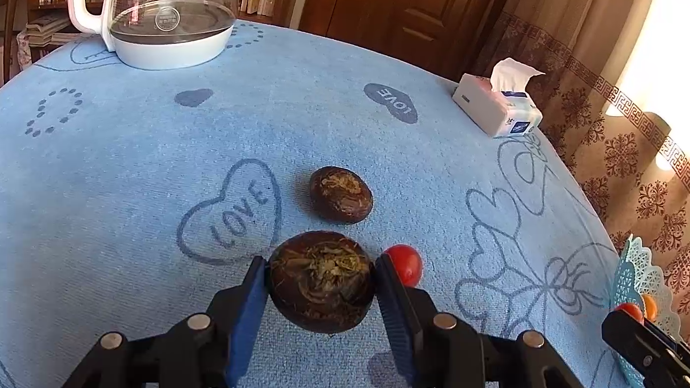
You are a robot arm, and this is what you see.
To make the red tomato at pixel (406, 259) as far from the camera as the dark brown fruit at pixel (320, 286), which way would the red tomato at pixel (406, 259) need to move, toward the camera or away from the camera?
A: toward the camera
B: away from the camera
A
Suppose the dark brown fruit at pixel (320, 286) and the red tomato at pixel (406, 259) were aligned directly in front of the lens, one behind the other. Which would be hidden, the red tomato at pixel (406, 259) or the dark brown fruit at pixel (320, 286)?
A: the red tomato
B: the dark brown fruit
A
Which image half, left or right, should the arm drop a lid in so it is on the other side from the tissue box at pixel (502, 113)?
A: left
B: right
A
